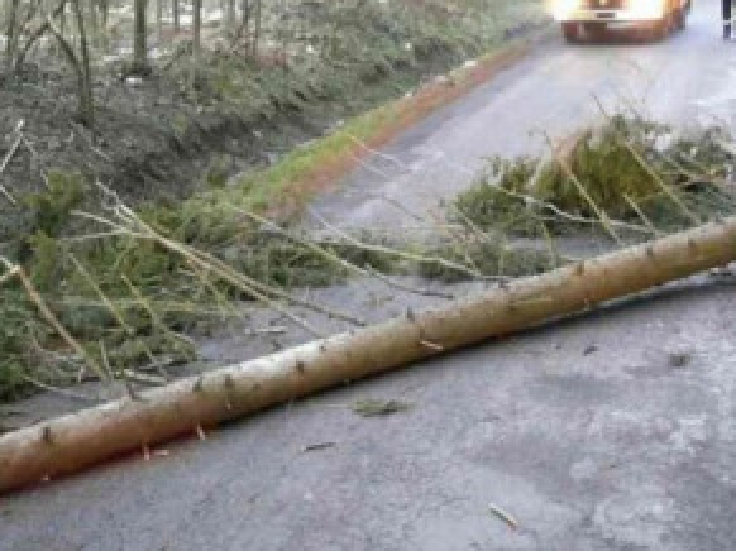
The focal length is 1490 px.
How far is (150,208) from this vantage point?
12451 mm

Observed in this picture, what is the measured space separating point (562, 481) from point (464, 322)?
85.9 inches

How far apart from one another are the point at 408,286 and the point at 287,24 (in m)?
13.9

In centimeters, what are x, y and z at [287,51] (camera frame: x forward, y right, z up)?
(2215, -118, 330)

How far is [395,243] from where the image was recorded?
38.9 ft

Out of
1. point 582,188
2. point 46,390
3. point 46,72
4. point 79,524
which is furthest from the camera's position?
point 46,72

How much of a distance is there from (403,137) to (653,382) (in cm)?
892

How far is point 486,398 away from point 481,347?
1010 mm

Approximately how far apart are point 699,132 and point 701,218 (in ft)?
4.87

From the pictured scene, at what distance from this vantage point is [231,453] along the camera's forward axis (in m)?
8.28

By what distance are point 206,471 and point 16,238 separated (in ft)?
19.4

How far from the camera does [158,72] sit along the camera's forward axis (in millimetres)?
19384

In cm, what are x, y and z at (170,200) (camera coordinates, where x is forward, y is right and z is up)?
(1560, -203, 77)

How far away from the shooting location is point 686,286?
10.8 metres

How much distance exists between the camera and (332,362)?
29.6 ft

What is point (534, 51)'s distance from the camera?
2506 centimetres

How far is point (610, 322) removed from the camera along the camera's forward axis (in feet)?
33.0

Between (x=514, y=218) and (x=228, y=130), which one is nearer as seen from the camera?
(x=514, y=218)

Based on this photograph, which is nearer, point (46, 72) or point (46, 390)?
point (46, 390)

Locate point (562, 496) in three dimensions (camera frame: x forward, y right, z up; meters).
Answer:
(7.31, 0.96, -1.09)

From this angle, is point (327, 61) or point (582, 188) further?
point (327, 61)

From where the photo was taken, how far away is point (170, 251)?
11.1 metres

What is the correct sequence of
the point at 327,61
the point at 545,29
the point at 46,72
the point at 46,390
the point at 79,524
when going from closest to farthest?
1. the point at 79,524
2. the point at 46,390
3. the point at 46,72
4. the point at 327,61
5. the point at 545,29
